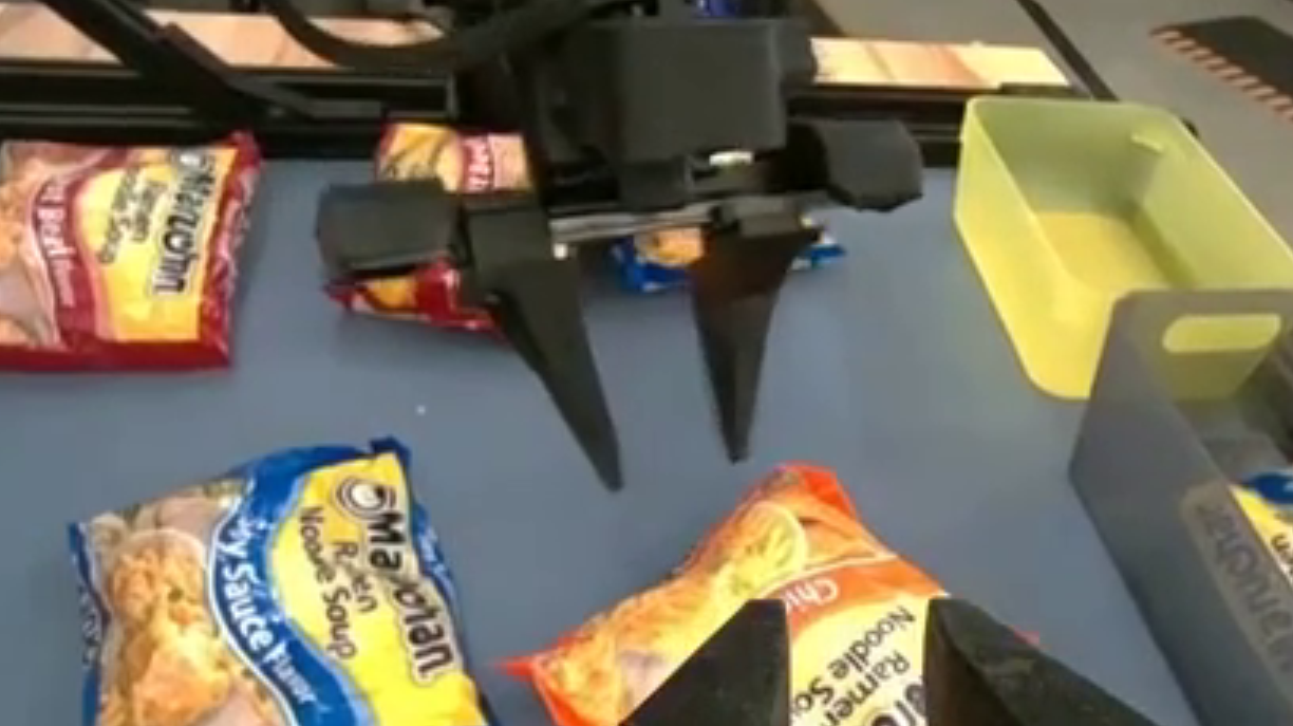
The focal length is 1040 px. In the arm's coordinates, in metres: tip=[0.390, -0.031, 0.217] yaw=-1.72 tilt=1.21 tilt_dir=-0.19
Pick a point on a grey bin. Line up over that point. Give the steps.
Grey bin: at (1247, 375)
Going straight down, the gripper lands: below the image
Error right in the image ≈ 0.229 m
Error up in the image ≈ 0.328 m
Image right, in the arm's axes = (cos(yaw), sin(yaw)) = (cos(-1.72), sin(-1.72)) = (-0.149, -0.989)
Image up, in the arm's axes = (-sin(yaw), cos(yaw)) = (0.989, -0.149)
Move = error right × image right + error up × image up = 0.229 × (-0.149, -0.989) + 0.328 × (0.989, -0.149) = (0.290, -0.275) m
Goal = tip + move = (0.390, -0.031) + (0.290, -0.275) = (0.680, -0.306) m
Length of the move = √(0.290² + (-0.275)²) = 0.400 m
Lined up to begin with (within 0.02 m)? 0.400 ≥ 0.02, so no
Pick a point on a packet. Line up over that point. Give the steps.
Packet: at (283, 692)
Going straight down, the gripper lands: below the image
Error right in the image ≈ -0.140 m
Error up in the image ≈ 0.115 m
Image right, in the arm's axes = (cos(yaw), sin(yaw)) = (cos(-1.72), sin(-1.72)) = (-0.149, -0.989)
Image up, in the arm's axes = (-sin(yaw), cos(yaw)) = (0.989, -0.149)
Move = error right × image right + error up × image up = -0.140 × (-0.149, -0.989) + 0.115 × (0.989, -0.149) = (0.135, 0.121) m
Goal = tip + move = (0.390, -0.031) + (0.135, 0.121) = (0.525, 0.090) m
Length of the move = √(0.135² + 0.121²) = 0.181 m
Lined up to begin with (within 0.02 m)? 0.181 ≥ 0.02, so no
